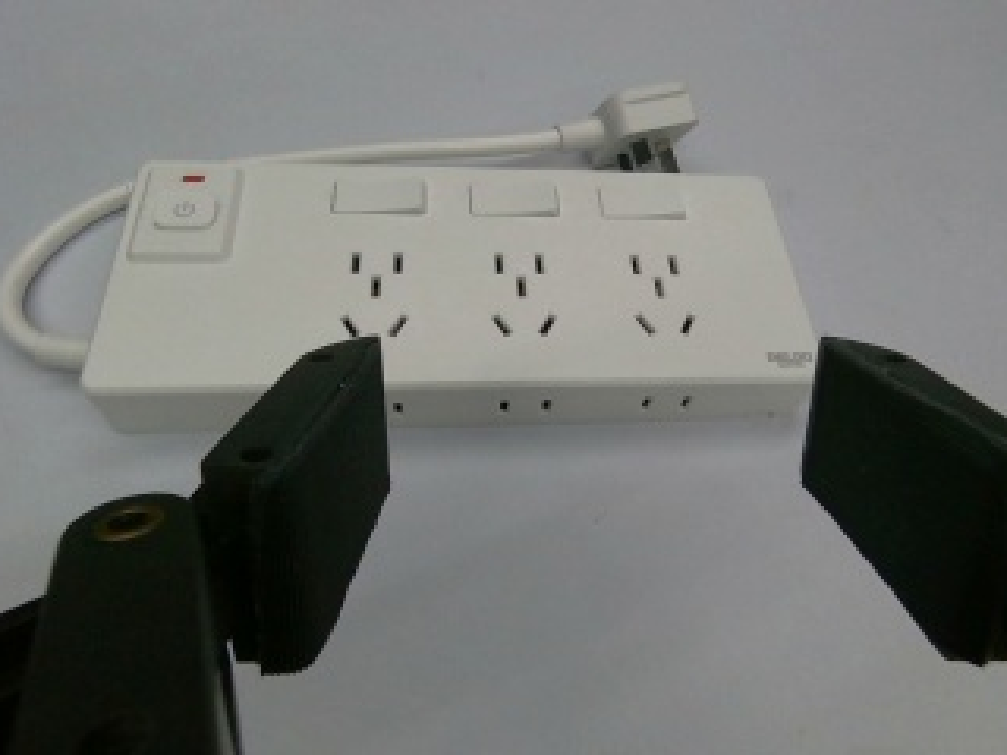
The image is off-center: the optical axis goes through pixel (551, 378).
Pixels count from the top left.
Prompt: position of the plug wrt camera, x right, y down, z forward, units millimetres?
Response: [34, -95, 245]

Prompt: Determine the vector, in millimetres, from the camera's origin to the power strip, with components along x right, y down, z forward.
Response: [6, -26, 213]

